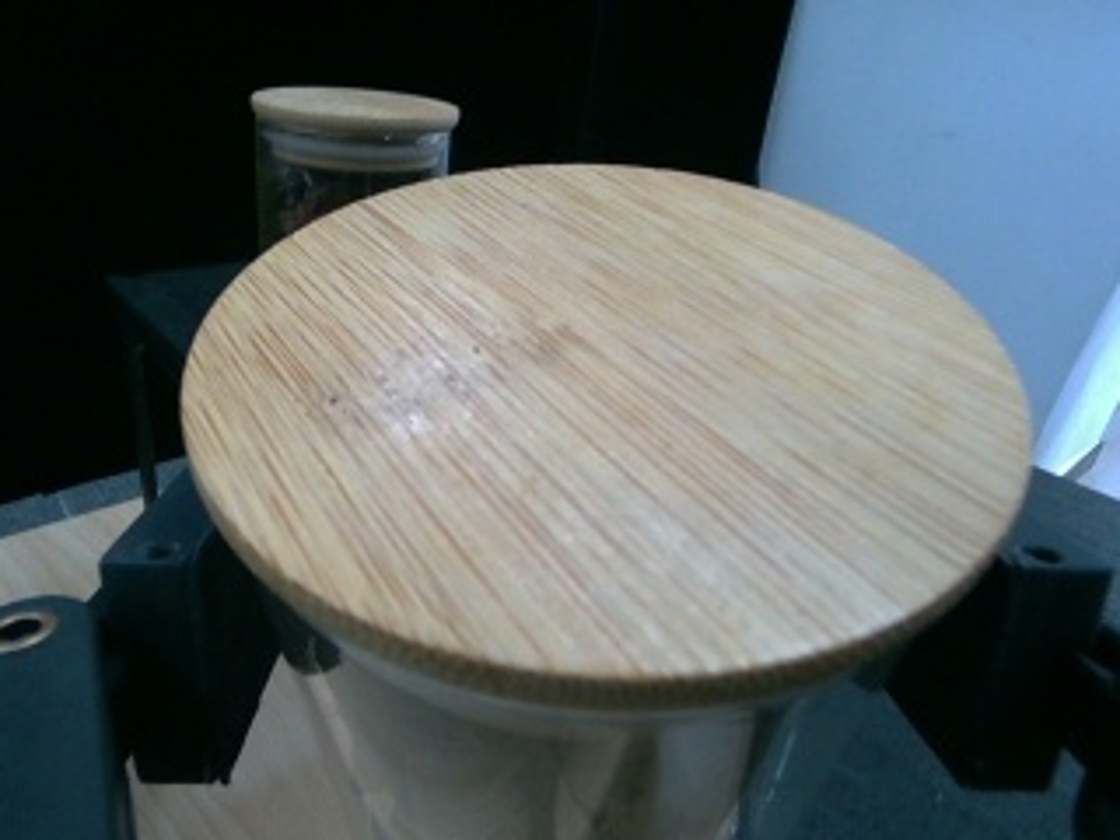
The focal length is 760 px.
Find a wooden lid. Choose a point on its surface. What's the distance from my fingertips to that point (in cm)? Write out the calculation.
Where the fingertips would meet: pixel (551, 477), depth ≈ 11.2 cm
Wooden lid: pixel (610, 428), depth ≈ 6.7 cm
Forward = object depth − fingertip depth = 6.7 − 11.2 = -4.5 cm
Right of the fingertips ≈ 0.2 cm
Down from the fingertips ≈ -0.8 cm
Straight-line distance = √(forward² + right² + down²) = √((-4.5)² + 0.2² + (-0.8)²) = 4.6 cm
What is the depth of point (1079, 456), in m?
1.908
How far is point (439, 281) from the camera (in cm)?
8.6
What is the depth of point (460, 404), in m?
0.070
